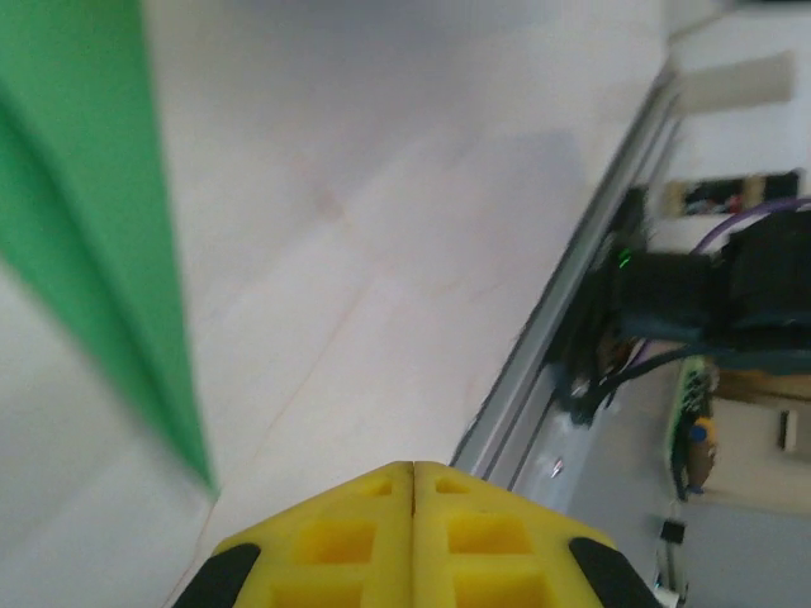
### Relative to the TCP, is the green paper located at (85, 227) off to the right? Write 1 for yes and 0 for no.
0

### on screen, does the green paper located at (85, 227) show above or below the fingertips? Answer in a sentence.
In the 2D image, the green paper located at (85, 227) is above the fingertips.

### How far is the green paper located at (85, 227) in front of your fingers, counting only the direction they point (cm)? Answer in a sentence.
The green paper located at (85, 227) lies ahead of the gripper tips, along the gripper axis, by 2.0 centimeters.

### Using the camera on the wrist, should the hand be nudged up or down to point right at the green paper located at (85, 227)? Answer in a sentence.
In image space, the end effector points at the green paper located at (85, 227) after moving up.

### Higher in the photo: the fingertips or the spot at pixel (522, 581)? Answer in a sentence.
In the photo, the fingertips appear higher than the spot at pixel (522, 581).

